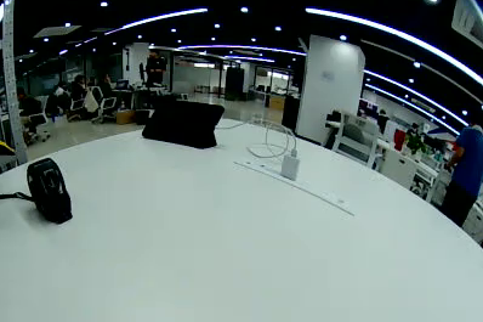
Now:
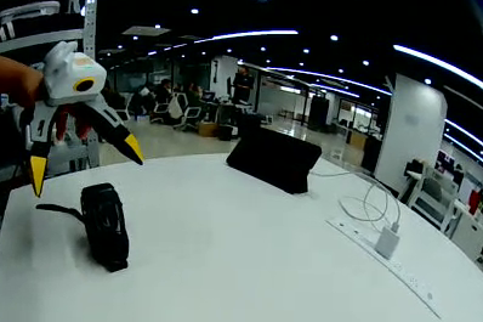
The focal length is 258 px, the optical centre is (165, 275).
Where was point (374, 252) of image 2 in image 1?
[281, 177]
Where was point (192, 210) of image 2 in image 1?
[117, 174]
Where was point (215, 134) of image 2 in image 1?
[132, 120]
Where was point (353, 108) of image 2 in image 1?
[270, 73]
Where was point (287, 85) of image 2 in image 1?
[200, 61]
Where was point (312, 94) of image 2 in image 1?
[226, 66]
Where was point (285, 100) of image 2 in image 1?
[200, 76]
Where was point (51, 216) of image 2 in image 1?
[0, 203]
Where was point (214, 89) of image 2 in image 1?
[127, 76]
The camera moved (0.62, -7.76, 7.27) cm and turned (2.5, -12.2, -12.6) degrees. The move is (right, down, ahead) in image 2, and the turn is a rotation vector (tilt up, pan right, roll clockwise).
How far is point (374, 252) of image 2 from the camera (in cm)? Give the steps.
Same point in image 1: (281, 177)
Lens distortion: too large to triangulate
Depth: about 36.3 cm
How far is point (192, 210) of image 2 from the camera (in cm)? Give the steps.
Same point in image 1: (117, 174)
Lens distortion: too large to triangulate
Depth: about 43.3 cm
